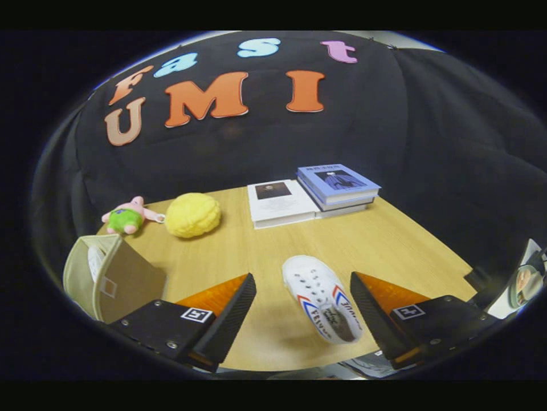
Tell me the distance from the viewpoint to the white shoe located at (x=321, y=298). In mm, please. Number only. 213
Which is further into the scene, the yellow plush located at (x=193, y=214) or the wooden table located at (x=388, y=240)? yellow plush
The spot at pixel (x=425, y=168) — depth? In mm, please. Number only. 809
